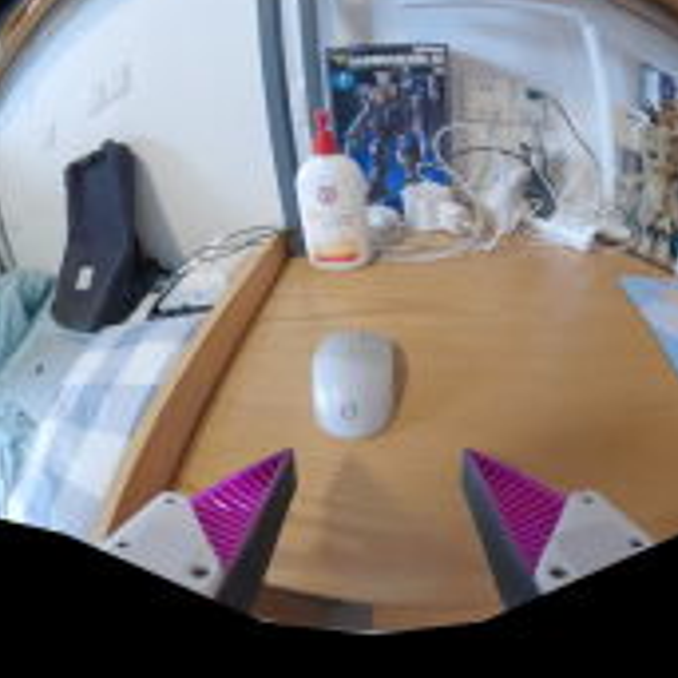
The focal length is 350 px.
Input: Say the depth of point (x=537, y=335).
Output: roughly 31.1 cm
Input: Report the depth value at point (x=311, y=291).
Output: roughly 42.2 cm
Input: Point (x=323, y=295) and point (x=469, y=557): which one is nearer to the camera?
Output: point (x=469, y=557)
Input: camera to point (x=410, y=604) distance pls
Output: roughly 15.7 cm
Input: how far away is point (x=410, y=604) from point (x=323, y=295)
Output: roughly 33.6 cm
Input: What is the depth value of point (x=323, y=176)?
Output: roughly 36.1 cm
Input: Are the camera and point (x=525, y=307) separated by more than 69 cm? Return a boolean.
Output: false
